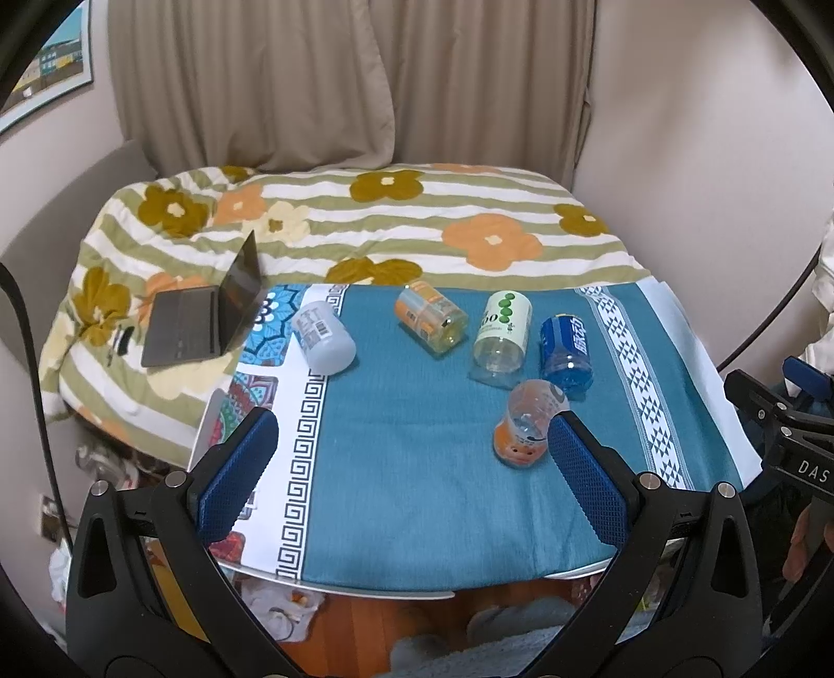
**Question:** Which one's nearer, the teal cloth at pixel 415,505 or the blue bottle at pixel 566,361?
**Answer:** teal cloth

